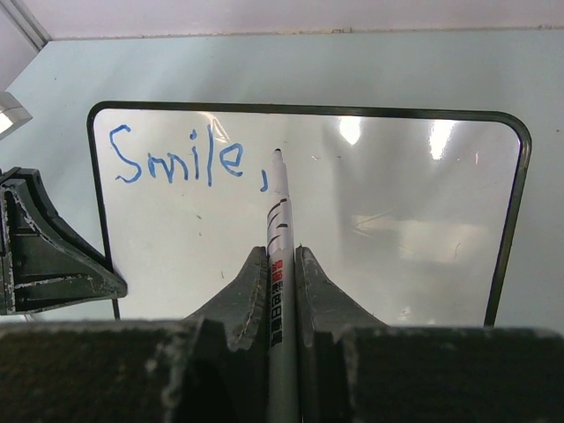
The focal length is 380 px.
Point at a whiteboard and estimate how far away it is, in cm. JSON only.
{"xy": [407, 176], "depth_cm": 23.2}
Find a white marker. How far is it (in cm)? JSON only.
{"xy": [280, 247], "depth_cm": 12.8}
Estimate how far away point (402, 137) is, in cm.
22.7
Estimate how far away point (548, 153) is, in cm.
39.0
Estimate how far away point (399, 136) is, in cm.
22.7
